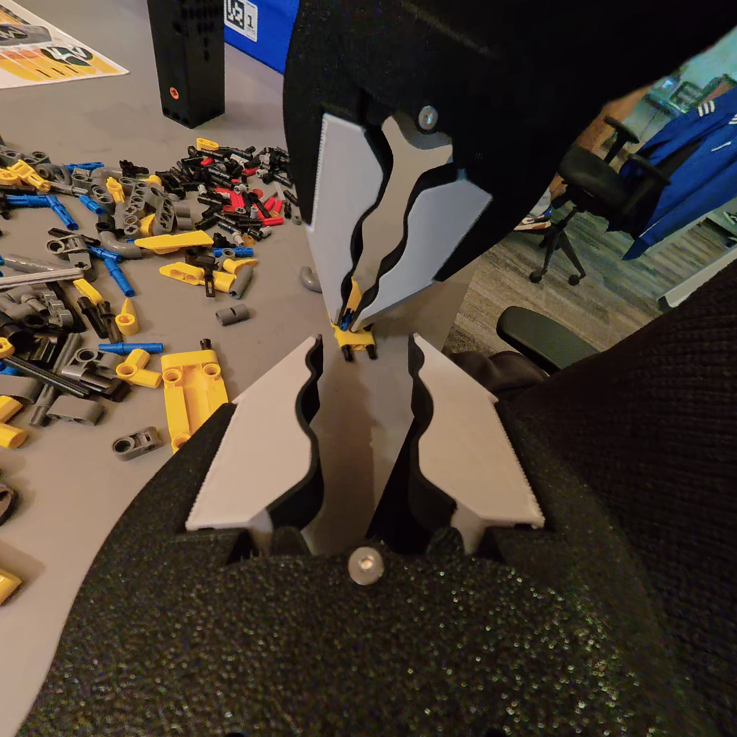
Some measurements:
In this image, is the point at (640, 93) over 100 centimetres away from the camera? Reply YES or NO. YES.
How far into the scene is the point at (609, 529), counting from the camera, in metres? 0.061 metres.
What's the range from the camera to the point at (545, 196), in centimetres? 184.0 centimetres.
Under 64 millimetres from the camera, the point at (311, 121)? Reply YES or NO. NO.
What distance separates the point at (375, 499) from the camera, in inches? 5.9 inches.
